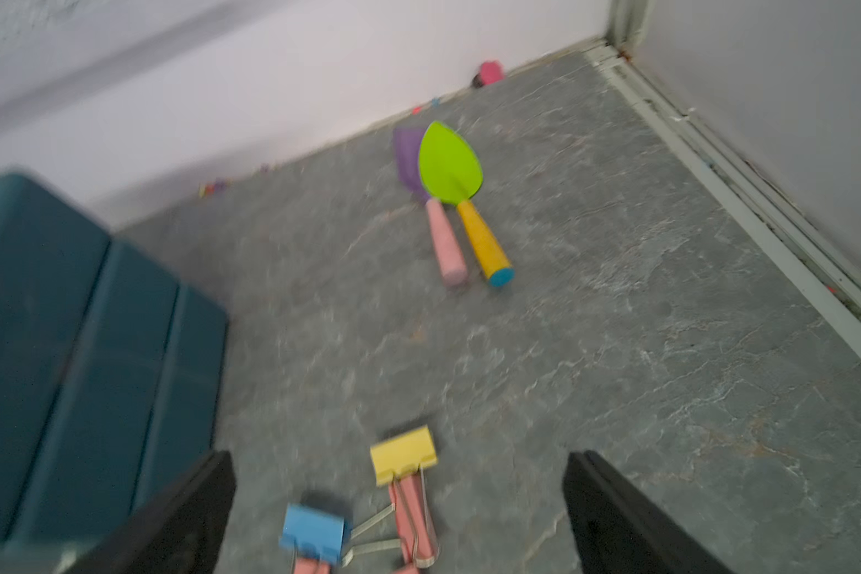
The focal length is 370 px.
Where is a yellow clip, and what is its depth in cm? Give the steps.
Pixel: (401, 456)
Opposite edges: (374, 466), (433, 443)
Size in the image = √((433 - 374)² + (466 - 443)²) = 63 px
True size ≈ 5.0 cm
Depth = focal length · true size / size in the image = 370 · 5.0 / 63 = 29.4 cm
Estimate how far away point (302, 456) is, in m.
0.33
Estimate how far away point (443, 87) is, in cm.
52.1
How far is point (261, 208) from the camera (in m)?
0.51
